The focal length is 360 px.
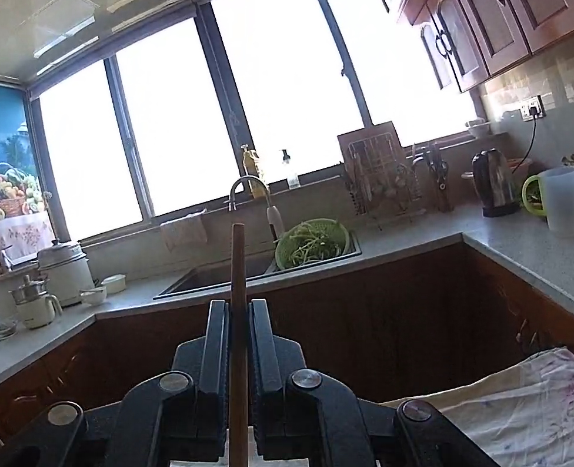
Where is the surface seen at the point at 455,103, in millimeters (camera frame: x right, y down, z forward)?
(917, -665, 1692)

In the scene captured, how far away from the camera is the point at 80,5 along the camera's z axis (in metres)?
1.39

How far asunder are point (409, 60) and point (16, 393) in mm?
2252

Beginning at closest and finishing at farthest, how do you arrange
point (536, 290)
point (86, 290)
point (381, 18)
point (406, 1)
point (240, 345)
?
point (240, 345) → point (536, 290) → point (406, 1) → point (86, 290) → point (381, 18)

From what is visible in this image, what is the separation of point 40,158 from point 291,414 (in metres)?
2.55

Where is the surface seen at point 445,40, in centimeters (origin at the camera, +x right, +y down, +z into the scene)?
(68.8, -77.6, 124.8)

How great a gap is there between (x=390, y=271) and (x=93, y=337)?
1159mm

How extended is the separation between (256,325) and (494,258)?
92.9cm

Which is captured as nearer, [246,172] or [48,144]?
[246,172]

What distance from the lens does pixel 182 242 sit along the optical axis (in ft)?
5.87

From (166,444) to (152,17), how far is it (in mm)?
2297

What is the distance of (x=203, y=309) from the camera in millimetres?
1245

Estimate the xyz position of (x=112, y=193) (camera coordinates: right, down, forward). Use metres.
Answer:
(-1.061, -0.241, 2.025)

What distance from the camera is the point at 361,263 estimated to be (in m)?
1.16

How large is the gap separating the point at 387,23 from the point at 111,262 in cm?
205.8

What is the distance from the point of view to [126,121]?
1.94 m

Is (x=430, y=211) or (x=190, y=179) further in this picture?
(x=190, y=179)

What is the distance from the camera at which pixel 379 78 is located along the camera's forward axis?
174.5 cm

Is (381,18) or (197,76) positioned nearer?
(381,18)

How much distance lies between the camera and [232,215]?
174.4 centimetres

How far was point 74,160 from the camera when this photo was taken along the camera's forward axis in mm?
2016

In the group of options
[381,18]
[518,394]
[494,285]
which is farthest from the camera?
[381,18]

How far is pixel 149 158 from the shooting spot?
1.98 m
